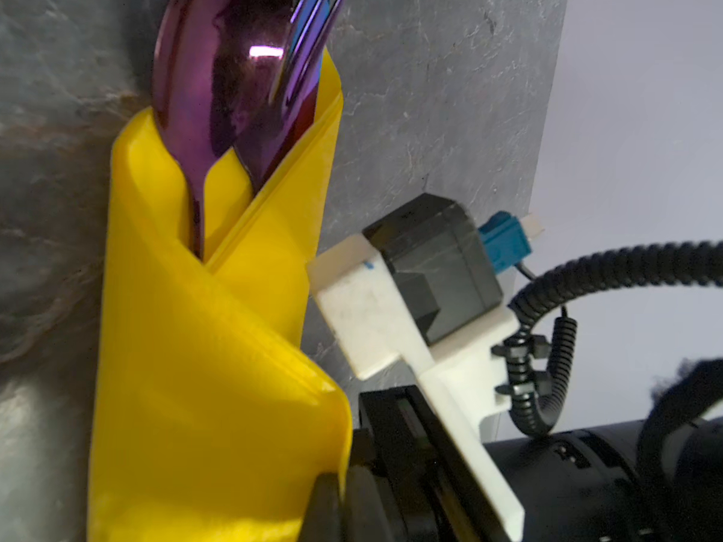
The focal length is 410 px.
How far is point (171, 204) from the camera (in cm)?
10.7
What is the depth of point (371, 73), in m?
0.179
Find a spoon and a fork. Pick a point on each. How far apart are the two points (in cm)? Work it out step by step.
Spoon: at (220, 48), depth ≈ 9.7 cm
Fork: at (260, 141), depth ≈ 12.2 cm
Difference across the image ≈ 1.5 cm
Depth difference = 12.2 - 9.7 = 2.5 cm
Distance = √(difference across the image² + depth difference²) = √(1.5² + 2.5²) = 2.9 cm
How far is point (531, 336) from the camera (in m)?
0.127
